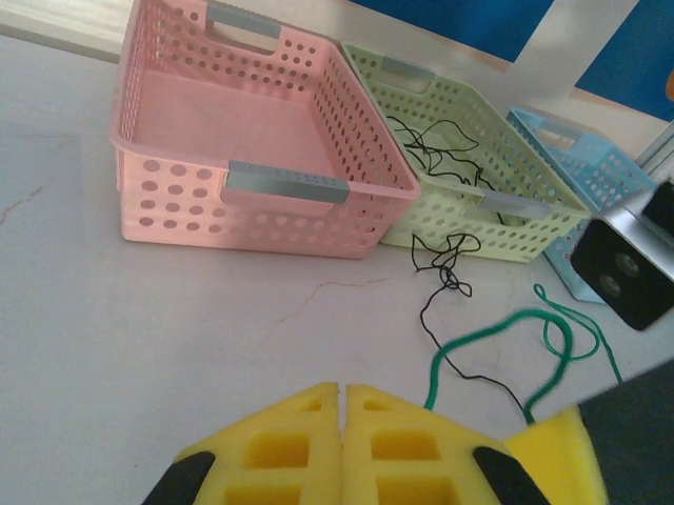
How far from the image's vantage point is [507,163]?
502 mm

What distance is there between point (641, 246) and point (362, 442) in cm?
13.0

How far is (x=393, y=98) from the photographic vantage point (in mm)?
566

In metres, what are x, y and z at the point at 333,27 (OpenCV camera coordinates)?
(-0.005, -0.271, 0.497)

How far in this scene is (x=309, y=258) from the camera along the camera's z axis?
1.098ft

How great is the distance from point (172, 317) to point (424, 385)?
17.4 centimetres

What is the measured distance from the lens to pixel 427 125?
1.975 ft

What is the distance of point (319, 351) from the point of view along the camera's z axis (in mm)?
276

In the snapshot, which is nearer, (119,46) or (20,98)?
(20,98)

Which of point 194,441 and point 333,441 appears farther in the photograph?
point 194,441

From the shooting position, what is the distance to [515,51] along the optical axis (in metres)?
0.57

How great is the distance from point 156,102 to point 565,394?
455 mm

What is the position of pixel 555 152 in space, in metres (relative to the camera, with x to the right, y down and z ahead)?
(0.333, -0.153, 0.628)

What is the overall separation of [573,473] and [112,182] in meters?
0.33

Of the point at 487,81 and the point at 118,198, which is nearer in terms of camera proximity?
the point at 118,198

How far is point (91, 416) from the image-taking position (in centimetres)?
20.1

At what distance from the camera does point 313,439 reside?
0.228 ft

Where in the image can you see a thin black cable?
(450, 277)
